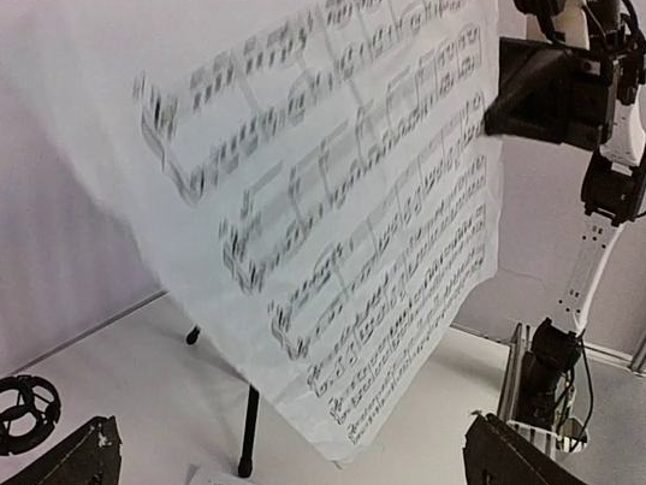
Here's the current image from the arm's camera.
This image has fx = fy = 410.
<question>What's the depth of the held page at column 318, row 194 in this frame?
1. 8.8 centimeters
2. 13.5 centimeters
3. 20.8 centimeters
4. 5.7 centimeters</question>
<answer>2</answer>
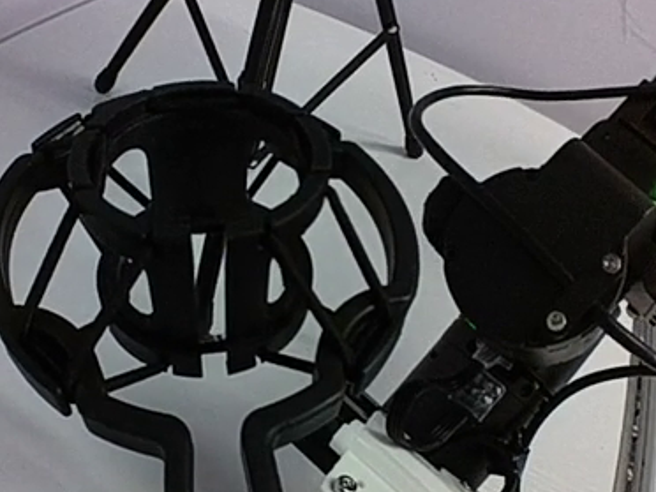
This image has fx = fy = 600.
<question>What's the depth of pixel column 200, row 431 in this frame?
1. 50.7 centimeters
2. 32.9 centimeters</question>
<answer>2</answer>
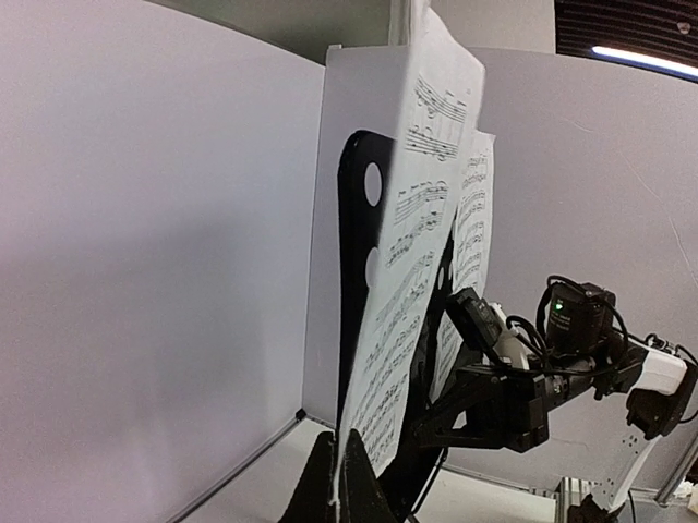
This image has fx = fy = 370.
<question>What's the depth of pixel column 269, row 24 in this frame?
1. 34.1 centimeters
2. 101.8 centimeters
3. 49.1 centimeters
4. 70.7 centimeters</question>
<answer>4</answer>
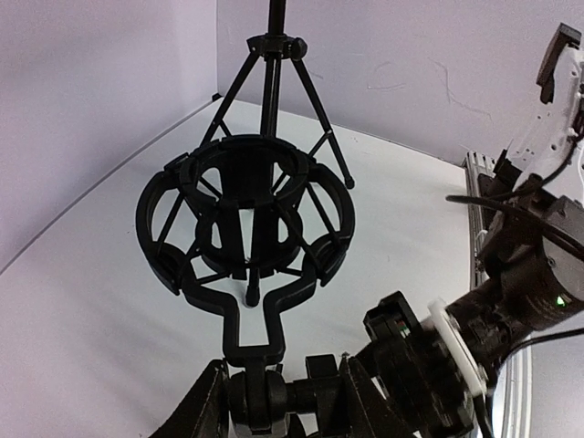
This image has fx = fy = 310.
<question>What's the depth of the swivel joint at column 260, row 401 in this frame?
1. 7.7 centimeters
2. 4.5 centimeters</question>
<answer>1</answer>
